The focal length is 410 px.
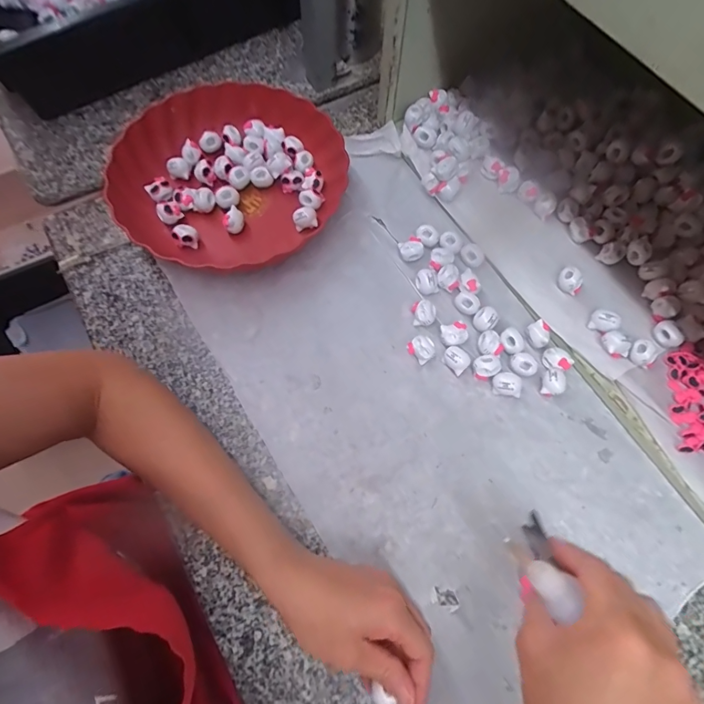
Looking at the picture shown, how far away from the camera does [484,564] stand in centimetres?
33.9

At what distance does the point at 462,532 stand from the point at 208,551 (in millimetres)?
213

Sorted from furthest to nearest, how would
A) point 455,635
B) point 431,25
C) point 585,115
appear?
point 585,115, point 431,25, point 455,635

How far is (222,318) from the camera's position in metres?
0.423

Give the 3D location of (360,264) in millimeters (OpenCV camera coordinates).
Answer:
(9, -95, 443)

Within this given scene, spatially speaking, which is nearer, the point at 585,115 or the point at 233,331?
the point at 233,331

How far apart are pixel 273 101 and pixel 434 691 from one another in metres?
0.603

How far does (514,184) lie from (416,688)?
468 millimetres

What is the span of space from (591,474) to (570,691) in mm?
215

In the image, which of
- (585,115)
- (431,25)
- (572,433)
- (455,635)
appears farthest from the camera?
(585,115)

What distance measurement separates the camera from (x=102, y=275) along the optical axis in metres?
0.439

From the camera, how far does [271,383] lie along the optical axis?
39.3 centimetres

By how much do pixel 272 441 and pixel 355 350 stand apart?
0.381 feet

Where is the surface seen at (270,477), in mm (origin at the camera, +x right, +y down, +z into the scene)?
(-72, 111, 365)

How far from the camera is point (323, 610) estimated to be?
27.0cm

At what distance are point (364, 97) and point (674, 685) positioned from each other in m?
0.622

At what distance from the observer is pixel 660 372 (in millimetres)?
386

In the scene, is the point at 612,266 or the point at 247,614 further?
the point at 612,266

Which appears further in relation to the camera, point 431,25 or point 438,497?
point 431,25

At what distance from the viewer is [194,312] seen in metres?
0.426

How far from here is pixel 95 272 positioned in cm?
44.0

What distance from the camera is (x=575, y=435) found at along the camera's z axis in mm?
381

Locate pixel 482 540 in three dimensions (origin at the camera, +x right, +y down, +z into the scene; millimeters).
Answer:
(109, 158, 345)
